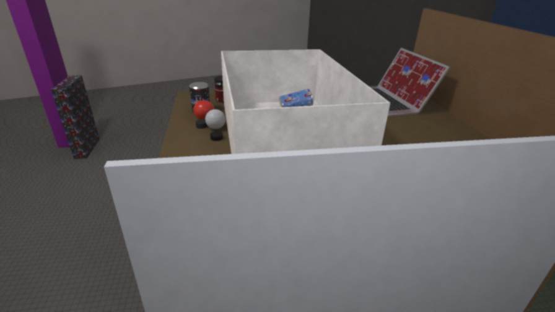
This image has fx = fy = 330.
i need the depth for the spot at (x=137, y=310)
Answer:
Around 5.1 ft.
camera to the cap near (x=216, y=135) distance pls
Answer:
Close to 3.6 ft.
Tell me the distance from the camera to the can near (x=199, y=93).
Answer:
Depth: 4.1 ft.
Is the laptop near (x=410, y=82) farther from the camera than the spot at (x=333, y=268), or is it the other way around?
Answer:
the laptop near (x=410, y=82)
Looking at this photo, is the spot at (x=20, y=304) or the spot at (x=221, y=124) farther from where the picture was taken?
Answer:
The spot at (x=20, y=304) is the more distant one.
What's the depth of the spot at (x=160, y=203) in this frame?
Answer:
Its depth is about 2.1 ft.
From the camera's point of view, is the spot at (x=432, y=91) or the spot at (x=397, y=73) farther away?
Answer:
The spot at (x=397, y=73) is further away.
